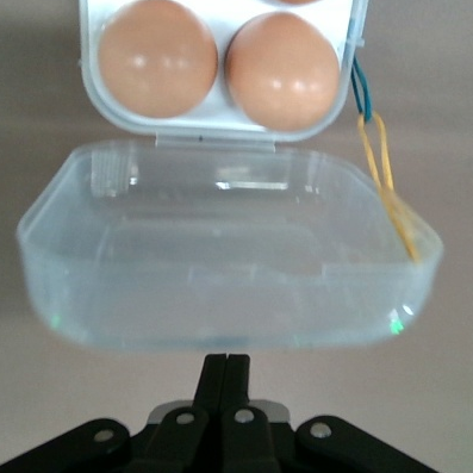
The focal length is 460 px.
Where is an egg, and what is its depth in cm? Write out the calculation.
Location: (159, 55)
Edge pixels: (113, 19), (201, 101)
Span in the image = √((201 - 113)² + (101 - 19)²) = 120 px
Physical span ≈ 4.0 cm
Distance from the camera = focal length · physical span / span in the image = 460 · 4.0 / 120 = 15.3 cm
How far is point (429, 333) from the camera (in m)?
0.304
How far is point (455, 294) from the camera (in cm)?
29.3
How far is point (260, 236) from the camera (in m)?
0.192
